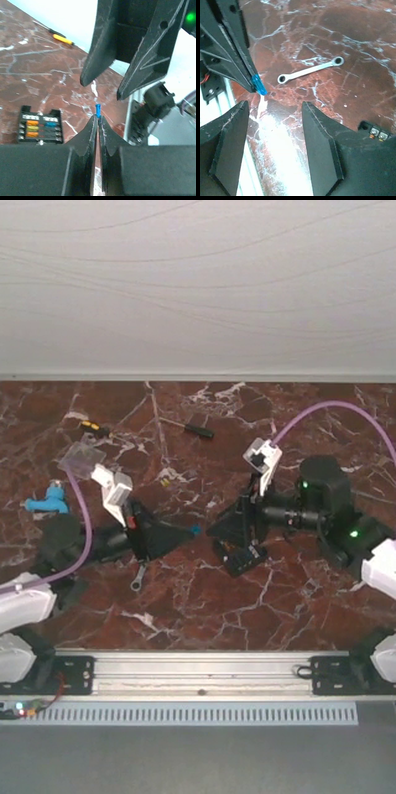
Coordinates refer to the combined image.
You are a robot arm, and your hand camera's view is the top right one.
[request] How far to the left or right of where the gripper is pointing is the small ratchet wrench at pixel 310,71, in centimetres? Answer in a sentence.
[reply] The lateral offset of the small ratchet wrench at pixel 310,71 from the gripper fingertips is 7.4 cm right.
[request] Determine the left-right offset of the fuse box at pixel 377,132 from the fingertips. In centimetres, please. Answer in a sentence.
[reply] Relative to the jaws, the side-to-side position of the fuse box at pixel 377,132 is 15.8 cm right.
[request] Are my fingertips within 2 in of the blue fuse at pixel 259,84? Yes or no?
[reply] yes
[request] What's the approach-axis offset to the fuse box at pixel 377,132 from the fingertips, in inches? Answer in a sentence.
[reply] Only counting the approach direction, the fuse box at pixel 377,132 is forward of the fingertip plane by 1.6 in.
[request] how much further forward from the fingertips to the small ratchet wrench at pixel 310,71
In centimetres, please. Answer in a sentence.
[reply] The along-axis distance from the fingertips to the small ratchet wrench at pixel 310,71 works out to 18.0 cm.
